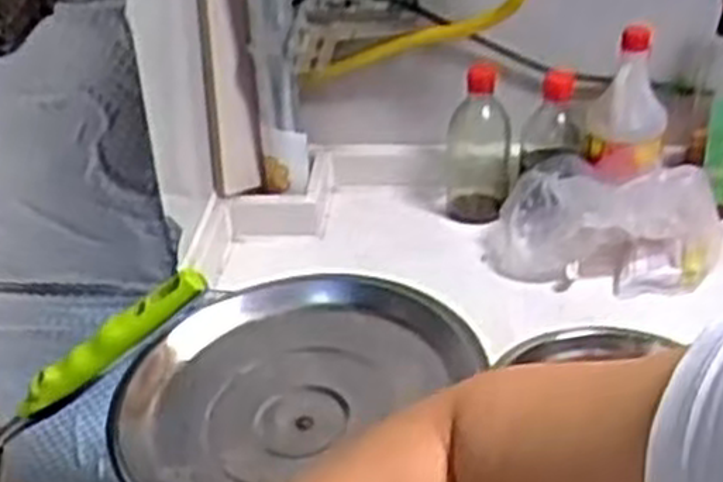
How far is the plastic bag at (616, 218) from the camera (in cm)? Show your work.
Opposite edges: (490, 226), (721, 244)
Actual size ≈ 27.0 cm
Size in the image = √((721 - 490)² + (244 - 226)²) = 232 px
Focal length ≈ 1100 px
Distance from the camera = focal length × actual size / size in the image = 1100 × 27.0 / 232 = 128.0 cm
